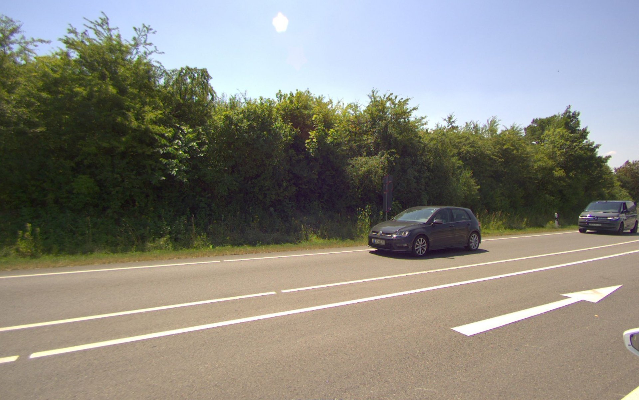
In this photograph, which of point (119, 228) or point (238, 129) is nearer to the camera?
point (119, 228)

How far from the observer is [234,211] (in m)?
13.8

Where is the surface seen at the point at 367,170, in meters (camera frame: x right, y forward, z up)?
(2.32, 16.69, 1.56)

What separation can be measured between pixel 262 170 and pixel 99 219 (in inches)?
250

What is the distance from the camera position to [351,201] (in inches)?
674

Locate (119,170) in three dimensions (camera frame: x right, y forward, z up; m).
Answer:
(-7.13, 11.54, 1.06)

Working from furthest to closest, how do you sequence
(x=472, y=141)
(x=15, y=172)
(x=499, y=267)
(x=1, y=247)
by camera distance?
(x=472, y=141)
(x=15, y=172)
(x=1, y=247)
(x=499, y=267)

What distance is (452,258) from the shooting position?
8.83 meters

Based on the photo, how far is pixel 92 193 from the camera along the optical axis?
450 inches

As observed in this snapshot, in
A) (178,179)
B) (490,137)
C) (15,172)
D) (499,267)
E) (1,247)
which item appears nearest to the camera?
(499,267)

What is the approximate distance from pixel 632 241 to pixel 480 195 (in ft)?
31.1

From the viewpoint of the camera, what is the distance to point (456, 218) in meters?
10.2

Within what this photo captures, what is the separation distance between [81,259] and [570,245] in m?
15.3

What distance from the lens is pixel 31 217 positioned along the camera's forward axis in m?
10.1

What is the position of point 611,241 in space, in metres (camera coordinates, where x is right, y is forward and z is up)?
(11.61, 13.13, -1.51)

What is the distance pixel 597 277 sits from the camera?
270 inches

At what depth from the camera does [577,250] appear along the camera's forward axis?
1055 cm

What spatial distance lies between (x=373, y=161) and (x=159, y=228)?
9.99m

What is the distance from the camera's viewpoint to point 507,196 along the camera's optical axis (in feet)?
83.0

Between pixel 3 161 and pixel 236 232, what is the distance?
7.44m

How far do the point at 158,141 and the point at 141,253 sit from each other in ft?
16.3

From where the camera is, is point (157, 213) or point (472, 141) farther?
point (472, 141)

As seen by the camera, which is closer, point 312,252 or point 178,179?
point 312,252
